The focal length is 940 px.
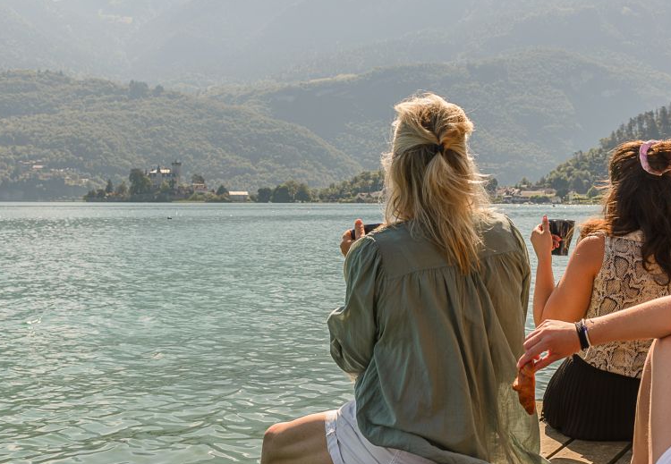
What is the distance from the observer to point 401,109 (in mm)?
3859

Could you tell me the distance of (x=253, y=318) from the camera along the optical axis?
18250 mm

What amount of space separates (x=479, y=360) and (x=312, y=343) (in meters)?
11.1

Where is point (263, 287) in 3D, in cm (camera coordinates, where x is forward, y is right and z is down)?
(2510, -191, 149)

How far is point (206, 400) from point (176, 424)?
113cm

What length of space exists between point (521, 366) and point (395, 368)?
2.44ft

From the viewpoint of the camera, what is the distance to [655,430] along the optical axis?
3.03 meters

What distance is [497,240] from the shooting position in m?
4.02

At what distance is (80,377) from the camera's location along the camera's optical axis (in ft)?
40.1

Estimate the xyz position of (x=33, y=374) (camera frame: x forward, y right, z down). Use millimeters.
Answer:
(12498, -3988, 1887)

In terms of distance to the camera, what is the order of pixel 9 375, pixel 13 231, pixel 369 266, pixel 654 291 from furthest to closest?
pixel 13 231, pixel 9 375, pixel 654 291, pixel 369 266

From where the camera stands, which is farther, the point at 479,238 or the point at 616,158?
the point at 616,158

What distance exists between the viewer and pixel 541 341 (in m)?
3.14

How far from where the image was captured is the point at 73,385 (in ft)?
38.2

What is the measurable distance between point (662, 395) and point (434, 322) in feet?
3.46

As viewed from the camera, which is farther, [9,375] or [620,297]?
[9,375]

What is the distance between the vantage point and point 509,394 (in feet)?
13.4

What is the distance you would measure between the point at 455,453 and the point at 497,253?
0.87 m

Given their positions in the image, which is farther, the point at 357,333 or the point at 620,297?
the point at 620,297

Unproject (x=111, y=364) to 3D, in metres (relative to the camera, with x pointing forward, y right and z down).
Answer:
(13.24, -3.14, 1.87)

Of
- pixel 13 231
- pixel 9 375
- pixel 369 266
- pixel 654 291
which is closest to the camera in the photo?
pixel 369 266

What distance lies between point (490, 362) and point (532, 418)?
0.33 meters

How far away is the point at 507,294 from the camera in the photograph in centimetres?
405
